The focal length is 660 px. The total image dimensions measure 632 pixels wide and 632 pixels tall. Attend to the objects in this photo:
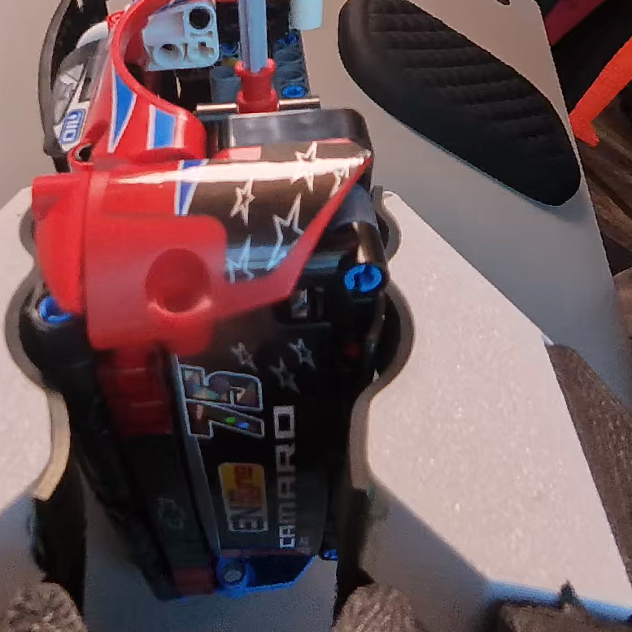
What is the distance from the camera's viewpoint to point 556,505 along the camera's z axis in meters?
0.077

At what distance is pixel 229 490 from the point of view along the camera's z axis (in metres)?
0.113

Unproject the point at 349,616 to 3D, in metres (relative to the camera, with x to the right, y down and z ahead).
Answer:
(0.002, 0.027, 0.064)

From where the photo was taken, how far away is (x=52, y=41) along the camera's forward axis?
0.154 m

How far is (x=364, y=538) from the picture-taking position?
0.078 meters

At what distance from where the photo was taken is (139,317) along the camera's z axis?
0.082 meters

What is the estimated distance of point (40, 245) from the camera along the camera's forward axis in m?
0.084

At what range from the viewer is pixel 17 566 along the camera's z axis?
0.067m

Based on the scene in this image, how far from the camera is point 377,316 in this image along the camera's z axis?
0.313 ft

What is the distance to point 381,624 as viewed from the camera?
0.063m
